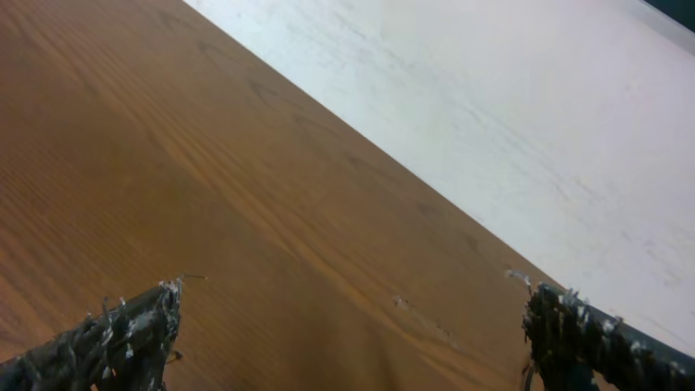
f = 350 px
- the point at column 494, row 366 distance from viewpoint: 370 millimetres.
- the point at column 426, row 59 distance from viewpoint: 549 millimetres.
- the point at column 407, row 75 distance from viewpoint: 568 millimetres.
